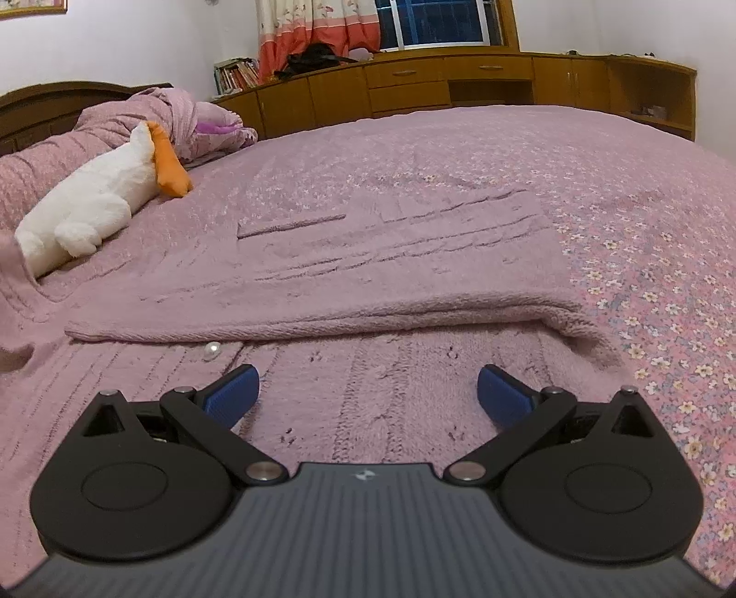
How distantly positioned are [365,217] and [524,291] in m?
0.195

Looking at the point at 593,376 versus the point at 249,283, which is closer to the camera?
the point at 593,376

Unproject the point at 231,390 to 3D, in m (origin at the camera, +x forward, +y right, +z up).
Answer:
(0.104, -0.046, -0.033)

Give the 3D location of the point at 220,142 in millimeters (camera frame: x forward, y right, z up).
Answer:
(1242, -630, 625)

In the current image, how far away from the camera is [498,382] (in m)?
0.105

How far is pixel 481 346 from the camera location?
0.521 ft

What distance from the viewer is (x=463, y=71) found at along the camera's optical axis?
181.8 cm

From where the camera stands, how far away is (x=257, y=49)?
2.118 metres

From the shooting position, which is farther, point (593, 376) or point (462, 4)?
point (462, 4)

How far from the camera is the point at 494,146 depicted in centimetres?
52.8

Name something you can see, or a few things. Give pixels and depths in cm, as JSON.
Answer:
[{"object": "pearl button", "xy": [212, 351], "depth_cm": 19.0}, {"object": "goose", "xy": [93, 202], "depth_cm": 52.9}, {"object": "mauve knitted cardigan", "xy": [368, 275], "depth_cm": 22.5}, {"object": "flowered pink bedspread", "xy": [644, 275], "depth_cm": 17.7}]

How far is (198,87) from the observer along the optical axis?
1960 millimetres

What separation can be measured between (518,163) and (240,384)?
44.6 cm

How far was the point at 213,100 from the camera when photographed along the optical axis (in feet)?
6.786

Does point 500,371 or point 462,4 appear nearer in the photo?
point 500,371

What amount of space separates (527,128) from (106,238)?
0.966m

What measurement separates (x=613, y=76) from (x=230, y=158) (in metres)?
2.108

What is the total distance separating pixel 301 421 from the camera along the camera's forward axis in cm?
14.1
